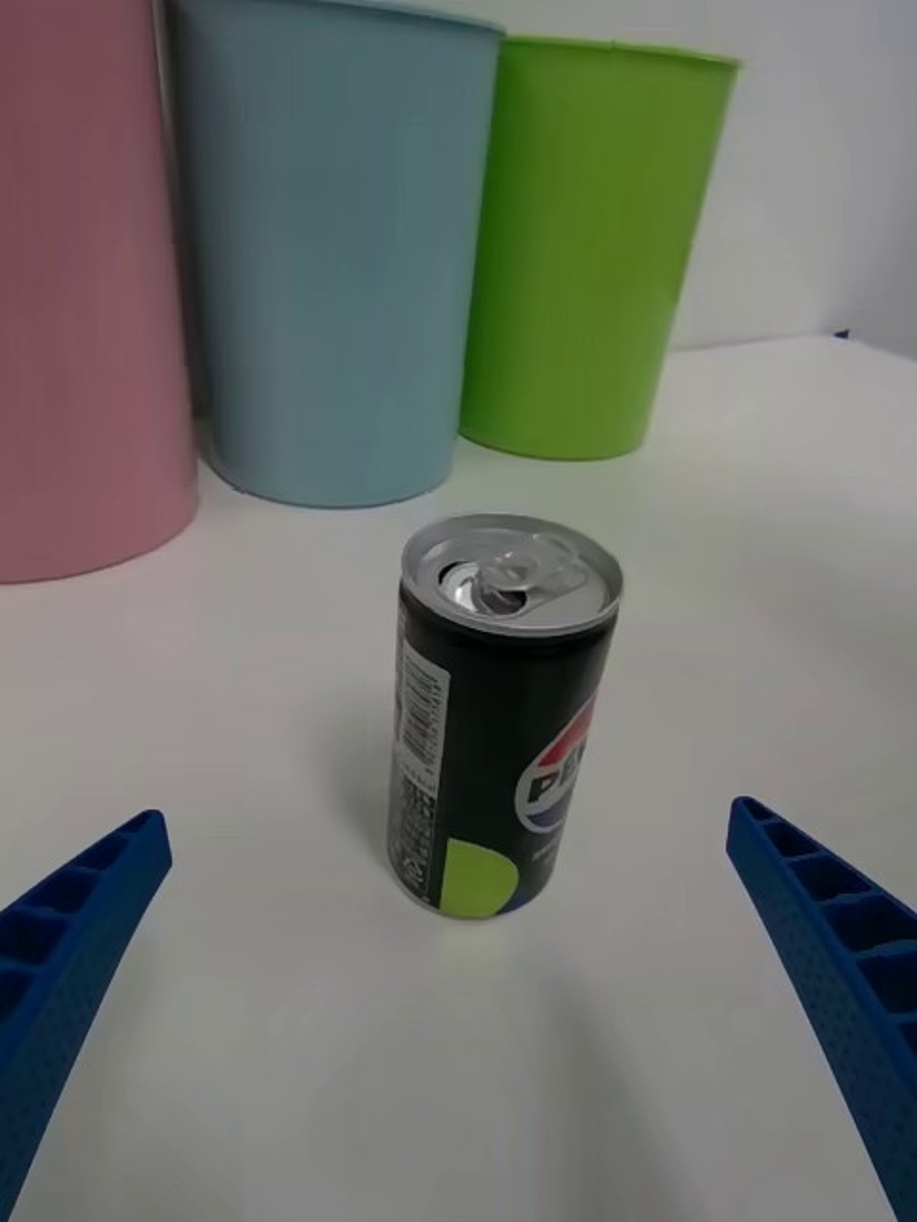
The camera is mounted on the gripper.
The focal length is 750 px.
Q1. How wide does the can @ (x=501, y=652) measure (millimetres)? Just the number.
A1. 48

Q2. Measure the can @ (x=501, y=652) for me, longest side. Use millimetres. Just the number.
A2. 111

